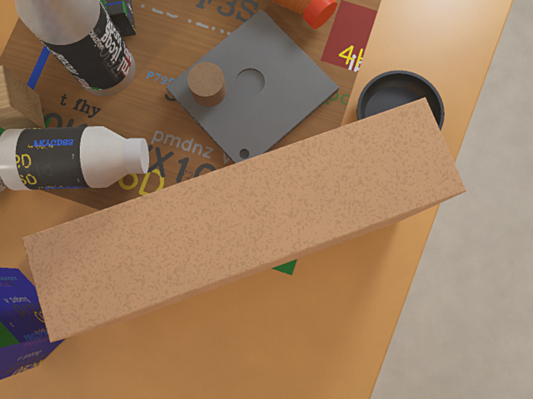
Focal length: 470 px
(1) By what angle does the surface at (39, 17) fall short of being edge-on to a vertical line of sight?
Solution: 23 degrees
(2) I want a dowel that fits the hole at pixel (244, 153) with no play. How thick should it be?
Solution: 9 mm
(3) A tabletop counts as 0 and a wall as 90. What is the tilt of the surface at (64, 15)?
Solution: 66 degrees
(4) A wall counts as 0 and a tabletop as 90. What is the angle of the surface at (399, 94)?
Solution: 90 degrees
